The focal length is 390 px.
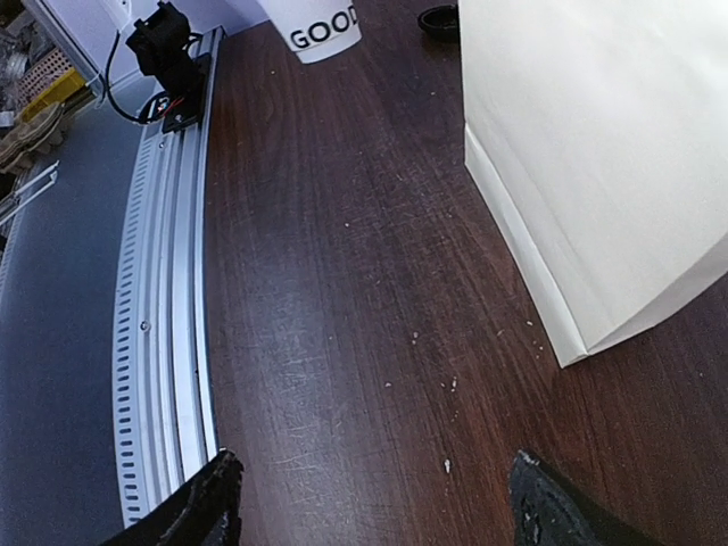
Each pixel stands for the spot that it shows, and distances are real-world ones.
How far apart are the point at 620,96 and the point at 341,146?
32.6 centimetres

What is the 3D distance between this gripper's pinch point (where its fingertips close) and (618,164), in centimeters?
13.7

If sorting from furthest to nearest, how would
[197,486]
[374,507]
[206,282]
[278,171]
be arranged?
[278,171] > [206,282] > [374,507] > [197,486]

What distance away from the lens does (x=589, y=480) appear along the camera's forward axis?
221 mm

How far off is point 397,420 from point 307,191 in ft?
0.773

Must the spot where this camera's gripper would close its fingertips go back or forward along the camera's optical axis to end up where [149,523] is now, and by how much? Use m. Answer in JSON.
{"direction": "back", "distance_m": 0.037}

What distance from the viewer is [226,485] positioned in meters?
0.082

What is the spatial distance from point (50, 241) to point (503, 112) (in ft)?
2.088

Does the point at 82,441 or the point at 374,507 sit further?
the point at 82,441

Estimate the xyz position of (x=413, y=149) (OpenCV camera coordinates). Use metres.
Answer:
(0.045, -0.123, 0.379)

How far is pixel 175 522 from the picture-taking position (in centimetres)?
5.7

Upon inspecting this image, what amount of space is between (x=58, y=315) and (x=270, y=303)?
1.072ft

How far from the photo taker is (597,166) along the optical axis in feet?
0.455

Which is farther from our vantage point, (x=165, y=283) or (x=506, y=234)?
(x=165, y=283)

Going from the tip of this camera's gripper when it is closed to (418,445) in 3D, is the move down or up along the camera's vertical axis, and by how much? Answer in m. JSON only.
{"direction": "down", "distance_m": 0.073}

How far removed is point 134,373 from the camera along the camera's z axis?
332 mm

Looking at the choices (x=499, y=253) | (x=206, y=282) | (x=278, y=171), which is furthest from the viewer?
(x=278, y=171)

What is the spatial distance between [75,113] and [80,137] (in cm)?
14.7

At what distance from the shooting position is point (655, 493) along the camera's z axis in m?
0.201

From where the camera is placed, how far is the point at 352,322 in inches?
12.36

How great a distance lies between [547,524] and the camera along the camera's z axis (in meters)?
0.069

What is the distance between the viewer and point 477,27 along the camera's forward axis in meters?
0.197

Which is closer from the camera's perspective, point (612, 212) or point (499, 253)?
point (612, 212)

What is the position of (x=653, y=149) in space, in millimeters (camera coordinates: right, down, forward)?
(94, -40, 100)

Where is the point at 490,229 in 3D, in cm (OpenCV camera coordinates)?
(10.5, -3.6, 32.3)

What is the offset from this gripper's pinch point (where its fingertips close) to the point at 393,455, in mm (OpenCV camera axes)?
(15, 82, 170)

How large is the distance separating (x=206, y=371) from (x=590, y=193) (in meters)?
0.324
